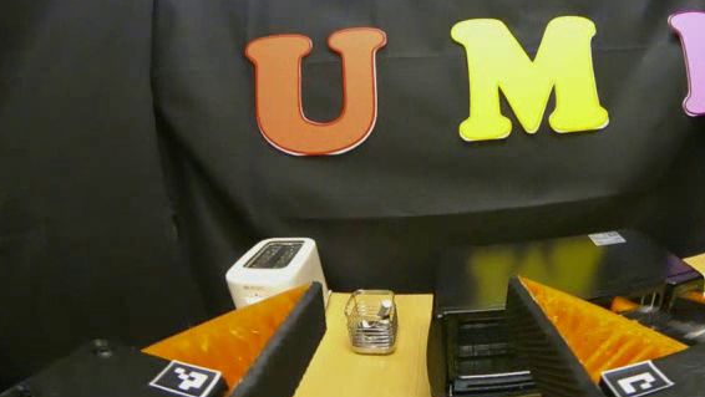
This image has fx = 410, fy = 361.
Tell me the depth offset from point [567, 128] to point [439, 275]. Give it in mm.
-216
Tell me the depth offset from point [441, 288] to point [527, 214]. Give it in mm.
296
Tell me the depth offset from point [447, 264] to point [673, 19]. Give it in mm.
78
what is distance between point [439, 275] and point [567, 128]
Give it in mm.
463
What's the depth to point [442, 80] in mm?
718
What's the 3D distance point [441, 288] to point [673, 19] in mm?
830
